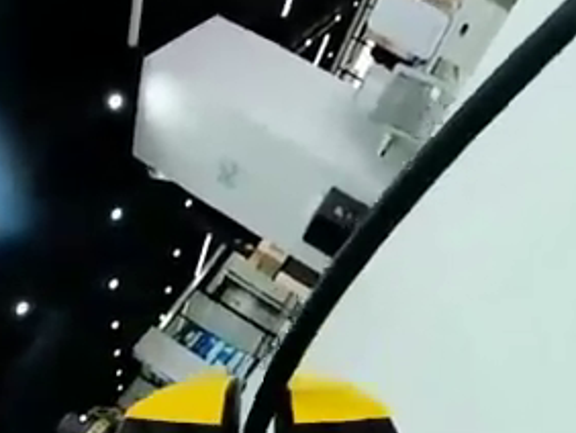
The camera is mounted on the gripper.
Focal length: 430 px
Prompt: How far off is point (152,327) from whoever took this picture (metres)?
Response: 4.572

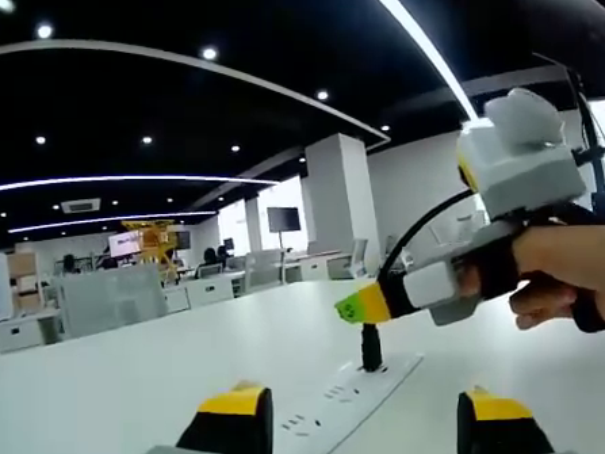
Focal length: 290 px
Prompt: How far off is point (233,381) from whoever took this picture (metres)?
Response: 0.226

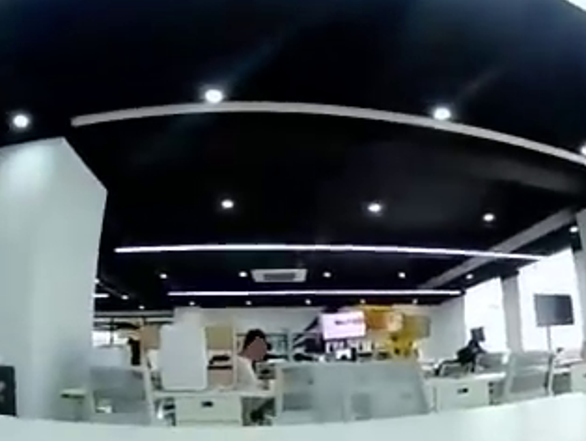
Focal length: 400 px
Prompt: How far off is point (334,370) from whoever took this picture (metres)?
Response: 1.379

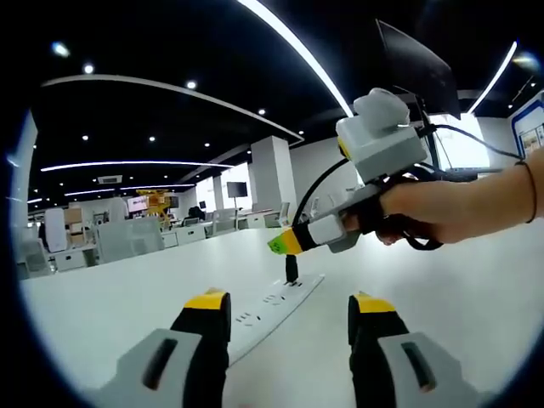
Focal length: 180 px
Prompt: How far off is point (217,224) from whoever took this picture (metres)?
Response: 2.236

